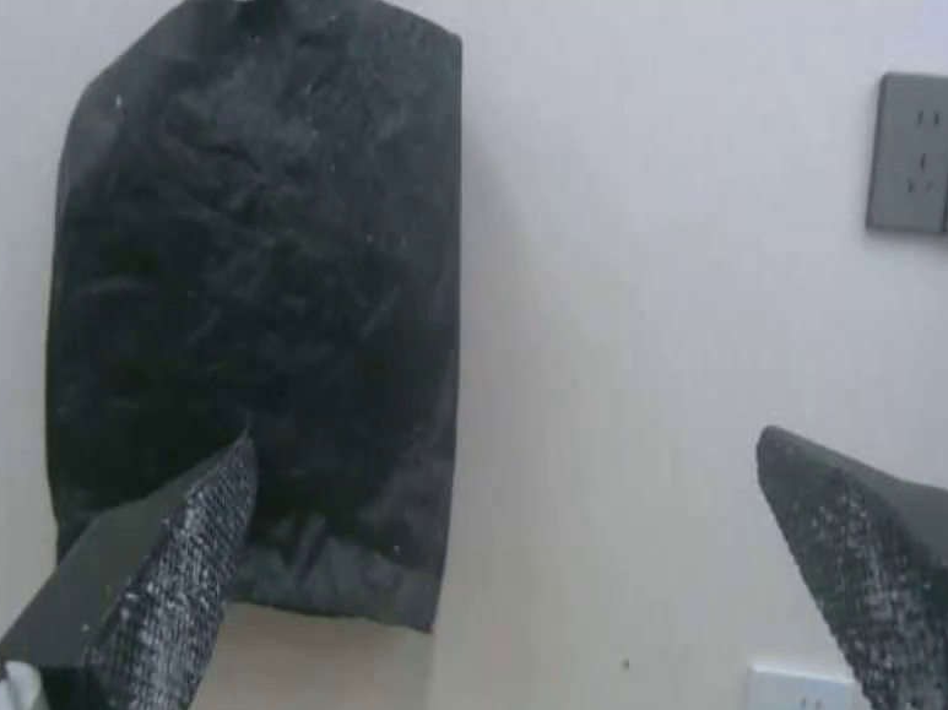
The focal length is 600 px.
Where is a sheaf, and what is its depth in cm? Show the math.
Location: (256, 277)
Edges: (50, 297), (459, 316)
Size in pixels = sqrt((459 - 50)^2 + (316 - 297)^2) = 409 px
Physical size: about 28.7 cm
Distance from the camera = focal length * physical size / size in pixels = 600 * 28.7 / 409 = 42.1 cm
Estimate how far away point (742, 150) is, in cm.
43.5
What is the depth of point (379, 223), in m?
0.392
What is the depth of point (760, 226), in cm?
44.3
